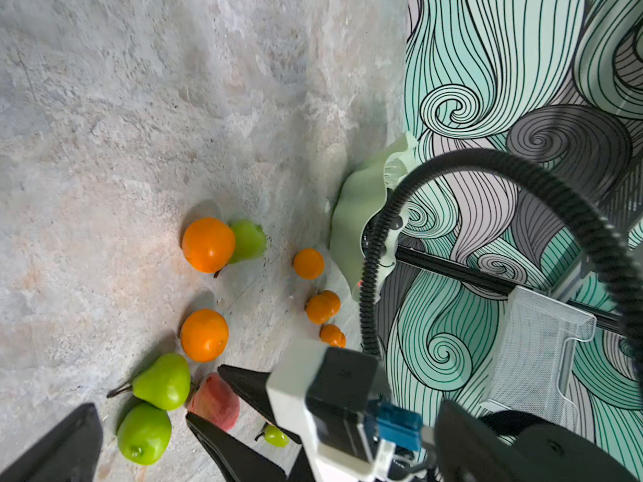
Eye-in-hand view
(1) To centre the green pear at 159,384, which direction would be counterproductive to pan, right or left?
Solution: Right
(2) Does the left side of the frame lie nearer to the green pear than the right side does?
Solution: Yes
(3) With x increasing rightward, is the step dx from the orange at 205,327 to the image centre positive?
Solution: Yes
